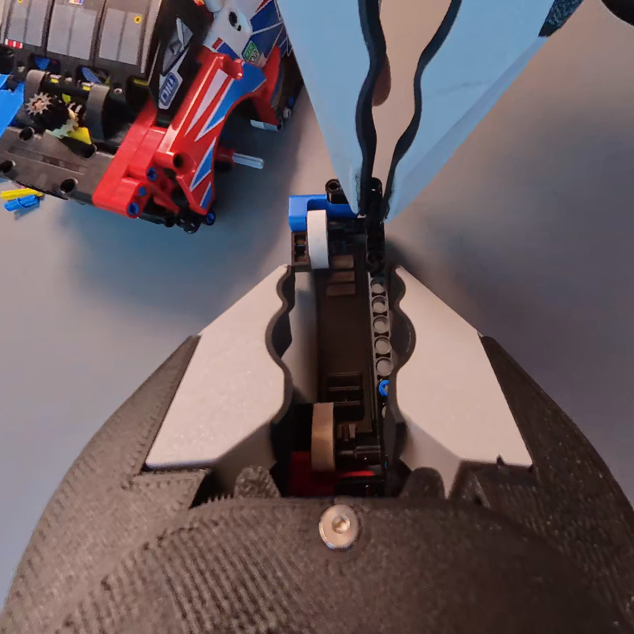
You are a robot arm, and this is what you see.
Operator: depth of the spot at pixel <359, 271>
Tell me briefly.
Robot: Somewhere near 0.149 m.
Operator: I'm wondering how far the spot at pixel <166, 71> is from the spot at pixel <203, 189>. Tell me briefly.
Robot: ~0.044 m
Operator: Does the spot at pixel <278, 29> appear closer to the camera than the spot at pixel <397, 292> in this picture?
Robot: no
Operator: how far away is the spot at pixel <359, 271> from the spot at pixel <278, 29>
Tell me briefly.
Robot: ~0.129 m
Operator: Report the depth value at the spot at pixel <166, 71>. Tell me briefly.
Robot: Roughly 0.127 m from the viewpoint.
